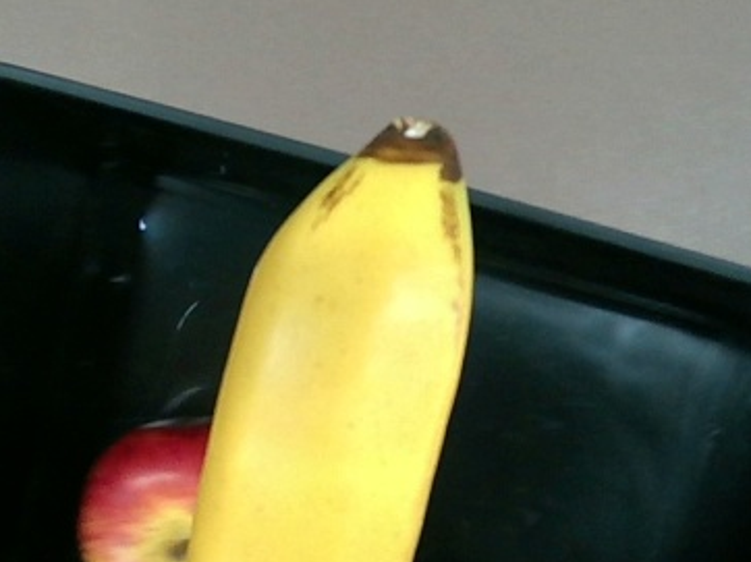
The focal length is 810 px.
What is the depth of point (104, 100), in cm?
19.9
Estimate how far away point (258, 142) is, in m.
0.200
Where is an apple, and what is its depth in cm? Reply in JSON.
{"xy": [137, 500], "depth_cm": 25.1}
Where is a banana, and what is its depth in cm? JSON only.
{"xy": [345, 355], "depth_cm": 11.7}
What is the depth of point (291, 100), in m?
0.293
